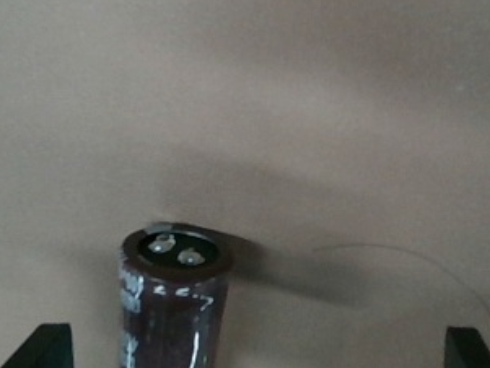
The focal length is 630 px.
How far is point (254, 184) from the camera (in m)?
0.174
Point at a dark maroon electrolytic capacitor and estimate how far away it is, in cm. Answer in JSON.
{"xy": [175, 269], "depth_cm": 15.8}
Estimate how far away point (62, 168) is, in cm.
17.6
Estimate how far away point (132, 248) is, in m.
0.164
